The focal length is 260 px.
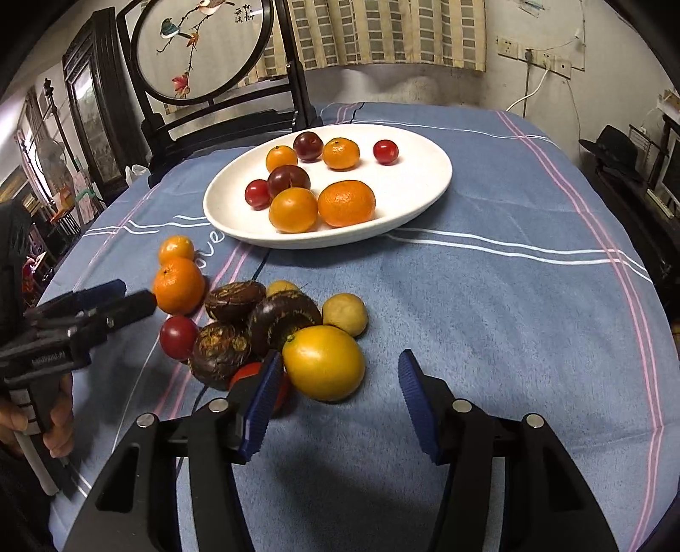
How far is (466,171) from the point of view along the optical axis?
0.869 feet

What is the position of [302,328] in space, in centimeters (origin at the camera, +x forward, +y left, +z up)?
(13.5, 2.0, -2.1)

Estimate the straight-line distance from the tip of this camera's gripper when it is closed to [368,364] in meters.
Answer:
0.021

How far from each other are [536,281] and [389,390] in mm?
137

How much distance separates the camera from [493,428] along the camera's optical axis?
61mm

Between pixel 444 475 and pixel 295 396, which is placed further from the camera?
pixel 295 396

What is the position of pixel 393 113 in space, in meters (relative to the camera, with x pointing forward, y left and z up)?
(0.435, -0.105, 0.354)

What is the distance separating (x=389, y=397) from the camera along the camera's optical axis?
12.9 centimetres

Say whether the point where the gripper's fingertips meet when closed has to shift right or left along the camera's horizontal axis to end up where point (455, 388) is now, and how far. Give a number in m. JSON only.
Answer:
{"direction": "right", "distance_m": 0.061}

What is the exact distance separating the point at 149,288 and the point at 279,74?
92.4 centimetres

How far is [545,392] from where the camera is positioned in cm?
10.9

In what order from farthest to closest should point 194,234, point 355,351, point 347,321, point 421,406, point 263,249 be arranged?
point 194,234, point 263,249, point 347,321, point 355,351, point 421,406

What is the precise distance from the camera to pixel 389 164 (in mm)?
277

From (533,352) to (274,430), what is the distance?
0.520ft

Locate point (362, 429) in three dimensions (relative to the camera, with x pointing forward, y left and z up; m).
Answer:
(0.120, -0.011, -0.072)

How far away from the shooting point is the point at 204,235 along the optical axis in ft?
0.809

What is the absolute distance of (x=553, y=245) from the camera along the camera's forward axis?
17.4 cm

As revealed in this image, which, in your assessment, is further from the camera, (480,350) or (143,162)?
(143,162)

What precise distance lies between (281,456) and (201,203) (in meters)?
0.311

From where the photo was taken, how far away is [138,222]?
0.307 m

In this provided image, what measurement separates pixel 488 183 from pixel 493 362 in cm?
21.2

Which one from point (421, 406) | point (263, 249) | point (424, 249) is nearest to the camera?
point (421, 406)

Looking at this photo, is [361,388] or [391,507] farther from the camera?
[361,388]

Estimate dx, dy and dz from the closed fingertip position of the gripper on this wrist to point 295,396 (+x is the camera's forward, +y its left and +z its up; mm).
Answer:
(6, 27, -24)

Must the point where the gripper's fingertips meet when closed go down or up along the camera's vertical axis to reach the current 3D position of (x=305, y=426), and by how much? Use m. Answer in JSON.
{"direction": "down", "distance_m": 0.036}

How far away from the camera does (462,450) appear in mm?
55

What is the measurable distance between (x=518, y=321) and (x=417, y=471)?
0.111m
